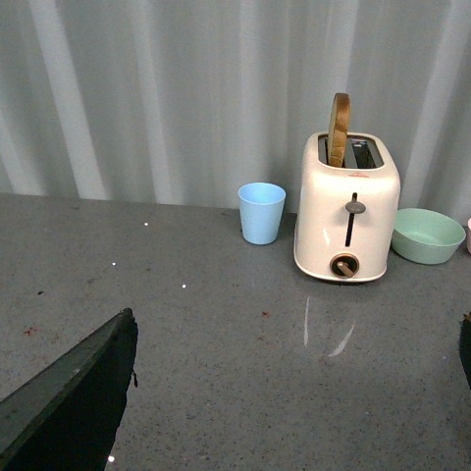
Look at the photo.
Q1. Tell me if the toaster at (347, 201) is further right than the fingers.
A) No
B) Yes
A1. B

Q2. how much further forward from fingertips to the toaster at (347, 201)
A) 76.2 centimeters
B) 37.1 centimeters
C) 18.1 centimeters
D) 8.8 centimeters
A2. B

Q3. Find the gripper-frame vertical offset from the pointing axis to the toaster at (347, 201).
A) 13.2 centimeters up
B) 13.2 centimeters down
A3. B

